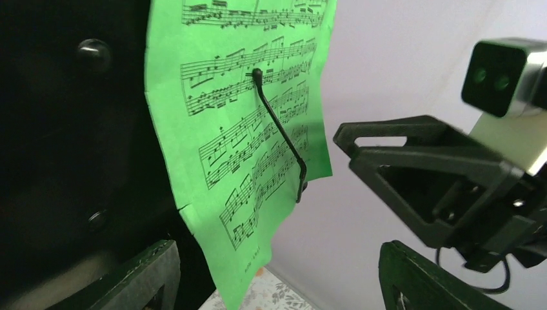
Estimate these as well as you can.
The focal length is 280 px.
depth of point <336, 252>
A: 0.393 m
B: 0.704 m
B
Distance of point <326, 192> from the lens?
A: 0.341 m
B: 0.689 m
B
I want the one farther from the camera, point <280, 252> or point <451, 163>.
A: point <280, 252>
B: point <451, 163>
A
Range to point <316, 199>?
A: 1.511 m
B: 0.706 m
B
Please report the distance between the lens and point <417, 166>.
A: 0.161 m
B: 0.099 m
A
For this image, determine the depth of point <380, 64>.
A: 1.449 m
B: 0.905 m
C: 0.565 m
C
